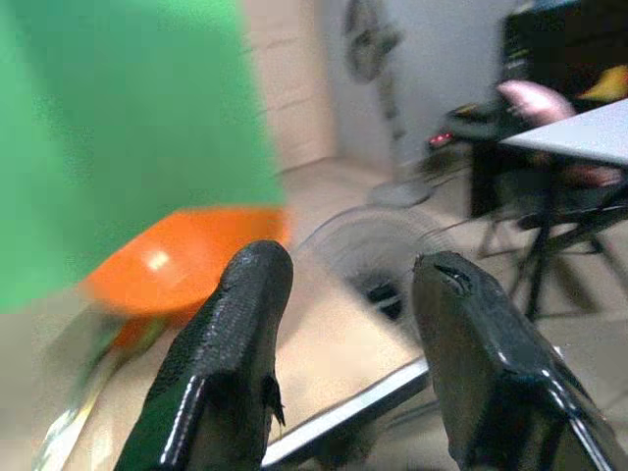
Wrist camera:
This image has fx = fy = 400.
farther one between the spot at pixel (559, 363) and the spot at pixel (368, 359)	The spot at pixel (368, 359).
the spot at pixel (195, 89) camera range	17.8 in.
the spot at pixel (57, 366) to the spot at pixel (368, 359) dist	10.9 in.
